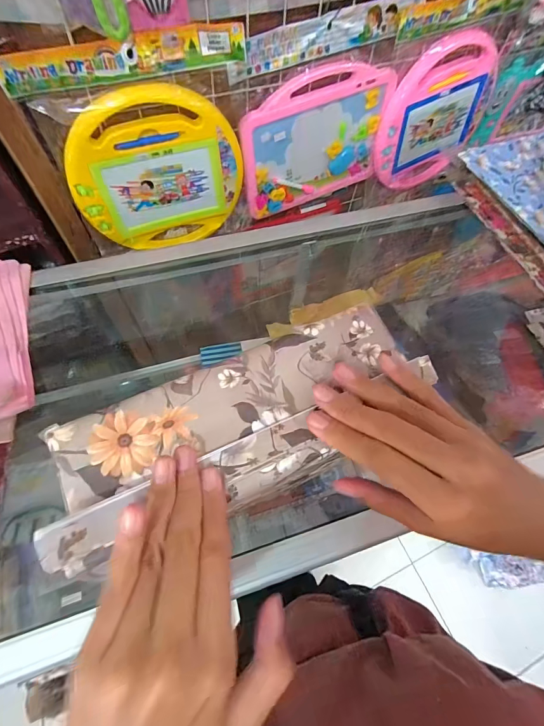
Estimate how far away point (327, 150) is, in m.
0.653
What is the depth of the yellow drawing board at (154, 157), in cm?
60.9
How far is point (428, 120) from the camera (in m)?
0.693
